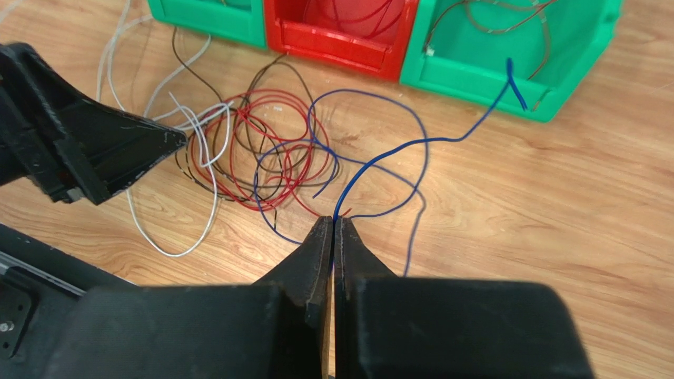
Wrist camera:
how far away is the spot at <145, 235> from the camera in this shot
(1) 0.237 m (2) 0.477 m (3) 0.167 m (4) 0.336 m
(4)
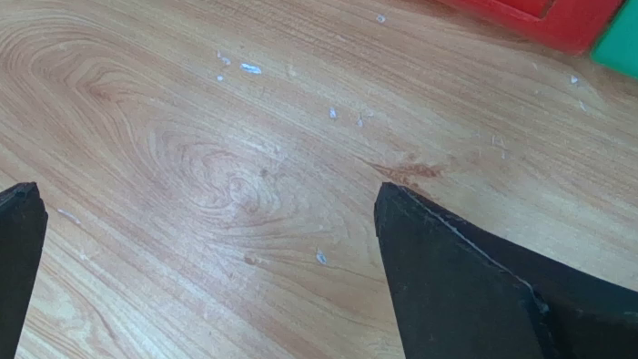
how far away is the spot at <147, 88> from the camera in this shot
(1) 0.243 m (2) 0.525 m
(1)
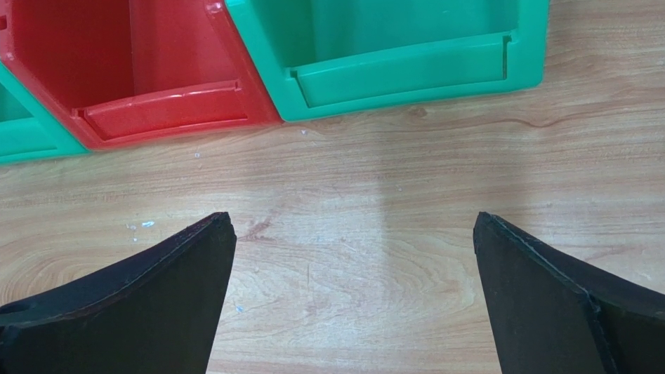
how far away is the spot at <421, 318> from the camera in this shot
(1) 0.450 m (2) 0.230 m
(2)
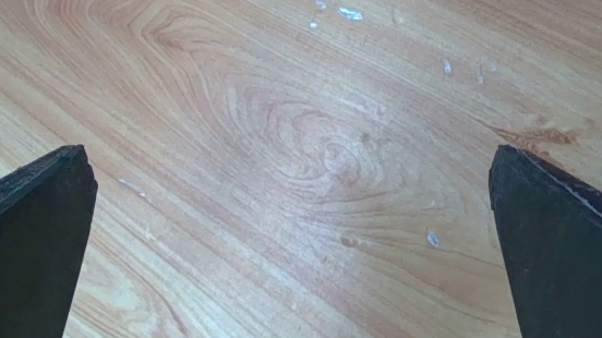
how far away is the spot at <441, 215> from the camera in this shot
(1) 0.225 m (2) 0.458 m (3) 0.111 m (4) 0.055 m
(1)
